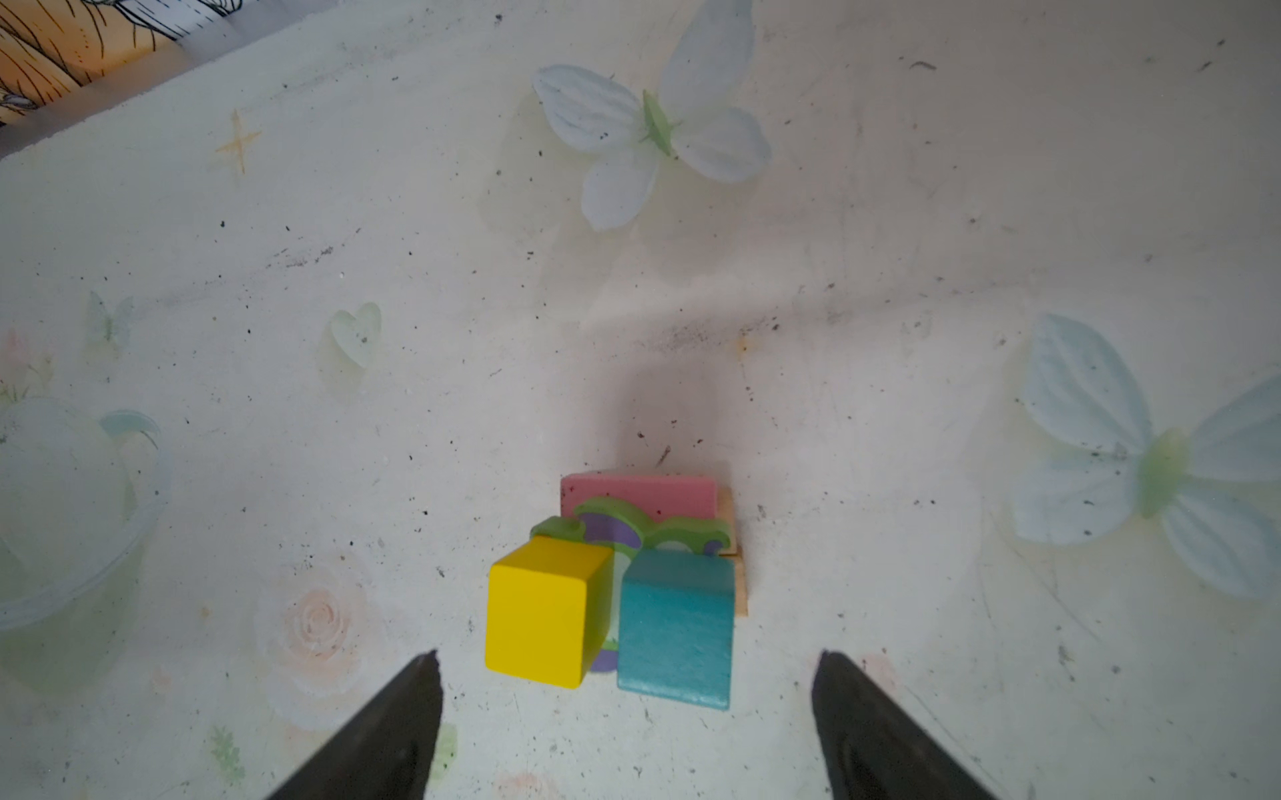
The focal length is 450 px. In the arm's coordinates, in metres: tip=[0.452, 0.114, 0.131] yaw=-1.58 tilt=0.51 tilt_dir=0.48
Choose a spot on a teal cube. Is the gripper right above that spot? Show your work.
Teal cube: pixel (676, 627)
Where the gripper would land: (649, 622)
Error right in the picture ≈ 0.007 m
Error up in the picture ≈ -0.001 m
Picture right, in the arm's axes = (cos(yaw), sin(yaw)) = (cos(-1.58), sin(-1.58)) = (-0.009, -1.000)
Picture up, in the arm's axes = (-sin(yaw), cos(yaw)) = (1.000, -0.009)
Move = error right * picture right + error up * picture up = 0.007 * (-0.009, -1.000) + (-0.001) * (1.000, -0.009) = (-0.001, -0.007) m
Goal = tip + move = (0.452, 0.114) + (-0.001, -0.007) = (0.451, 0.107) m
Length of the move = sqrt((-0.001)^2 + (-0.007)^2) = 0.007 m
Lined up (within 0.02 m)? 0.007 < 0.02, so yes
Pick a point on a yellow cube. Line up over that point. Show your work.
Yellow cube: pixel (541, 609)
Where the gripper would land: (649, 622)
Error right in the picture ≈ -0.031 m
Error up in the picture ≈ 0.001 m
Picture right, in the arm's axes = (cos(yaw), sin(yaw)) = (cos(-1.58), sin(-1.58)) = (-0.009, -1.000)
Picture up, in the arm's axes = (-sin(yaw), cos(yaw)) = (1.000, -0.009)
Move = error right * picture right + error up * picture up = -0.031 * (-0.009, -1.000) + 0.001 * (1.000, -0.009) = (0.001, 0.031) m
Goal = tip + move = (0.452, 0.114) + (0.001, 0.031) = (0.453, 0.145) m
Length of the move = sqrt(0.001^2 + 0.031^2) = 0.031 m
Lined up before moving (within 0.02 m)? 0.031 >= 0.02, so no
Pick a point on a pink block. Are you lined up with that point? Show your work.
Pink block: pixel (638, 494)
Where the gripper would land: (649, 622)
Error right in the picture ≈ -0.014 m
Error up in the picture ≈ 0.024 m
Picture right, in the arm's axes = (cos(yaw), sin(yaw)) = (cos(-1.58), sin(-1.58)) = (-0.009, -1.000)
Picture up, in the arm's axes = (-sin(yaw), cos(yaw)) = (1.000, -0.009)
Move = error right * picture right + error up * picture up = -0.014 * (-0.009, -1.000) + 0.024 * (1.000, -0.009) = (0.024, 0.014) m
Goal = tip + move = (0.452, 0.114) + (0.024, 0.014) = (0.476, 0.128) m
Length of the move = sqrt(0.024^2 + 0.014^2) = 0.028 m
Lined up (within 0.02 m)? 0.028 >= 0.02, so no
